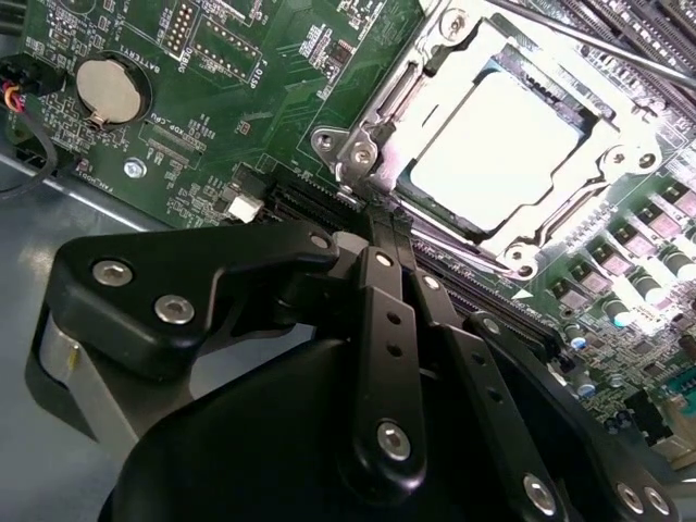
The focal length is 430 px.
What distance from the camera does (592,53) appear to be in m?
0.13

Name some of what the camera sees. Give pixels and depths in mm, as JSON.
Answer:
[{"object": "cpu cover", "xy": [434, 75], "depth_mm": 127}]

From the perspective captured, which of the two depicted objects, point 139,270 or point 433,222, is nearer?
point 139,270

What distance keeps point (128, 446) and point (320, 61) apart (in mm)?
115

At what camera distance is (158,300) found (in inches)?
2.82

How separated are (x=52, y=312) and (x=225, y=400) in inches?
1.30

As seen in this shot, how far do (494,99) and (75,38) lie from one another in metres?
0.13

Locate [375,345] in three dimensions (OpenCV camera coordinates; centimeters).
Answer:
(0.5, 1.6, 8.1)

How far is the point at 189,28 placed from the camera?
0.424 ft

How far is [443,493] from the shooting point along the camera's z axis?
0.218 ft

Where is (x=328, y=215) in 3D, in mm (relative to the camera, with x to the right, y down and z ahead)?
(-6, -16, 158)

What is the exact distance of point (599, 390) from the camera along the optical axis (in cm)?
21.0

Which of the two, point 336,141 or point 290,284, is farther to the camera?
point 336,141

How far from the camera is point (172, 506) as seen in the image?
49 millimetres

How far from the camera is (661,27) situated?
12.2cm

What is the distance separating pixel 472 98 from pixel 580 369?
14.3 centimetres

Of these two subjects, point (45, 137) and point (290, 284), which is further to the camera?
point (45, 137)

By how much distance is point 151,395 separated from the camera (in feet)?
0.22
